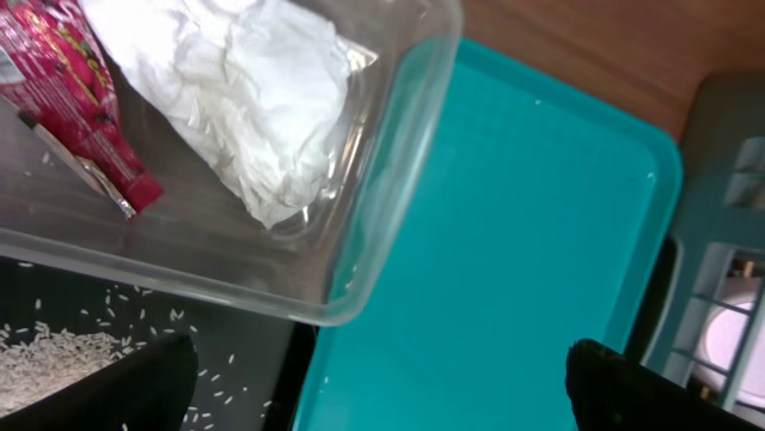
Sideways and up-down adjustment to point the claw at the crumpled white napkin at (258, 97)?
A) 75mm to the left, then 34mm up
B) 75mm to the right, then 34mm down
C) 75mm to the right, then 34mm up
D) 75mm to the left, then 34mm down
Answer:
A) 75mm to the left, then 34mm up
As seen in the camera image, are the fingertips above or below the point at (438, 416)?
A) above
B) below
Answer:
A) above
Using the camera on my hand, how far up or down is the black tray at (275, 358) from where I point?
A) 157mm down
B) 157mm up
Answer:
A) 157mm down
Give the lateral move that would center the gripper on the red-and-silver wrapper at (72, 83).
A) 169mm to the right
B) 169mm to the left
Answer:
B) 169mm to the left
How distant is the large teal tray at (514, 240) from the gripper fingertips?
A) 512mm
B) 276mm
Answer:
B) 276mm
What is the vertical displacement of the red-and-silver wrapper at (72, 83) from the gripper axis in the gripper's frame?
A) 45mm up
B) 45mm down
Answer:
A) 45mm up
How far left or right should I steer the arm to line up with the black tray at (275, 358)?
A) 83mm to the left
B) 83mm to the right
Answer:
A) 83mm to the left
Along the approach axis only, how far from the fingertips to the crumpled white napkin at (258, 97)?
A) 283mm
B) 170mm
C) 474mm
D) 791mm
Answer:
B) 170mm
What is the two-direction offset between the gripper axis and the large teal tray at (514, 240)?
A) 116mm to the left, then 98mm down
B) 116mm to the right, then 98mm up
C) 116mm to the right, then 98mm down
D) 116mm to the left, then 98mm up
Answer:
C) 116mm to the right, then 98mm down
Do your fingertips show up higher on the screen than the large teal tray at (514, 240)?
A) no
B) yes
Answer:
A) no
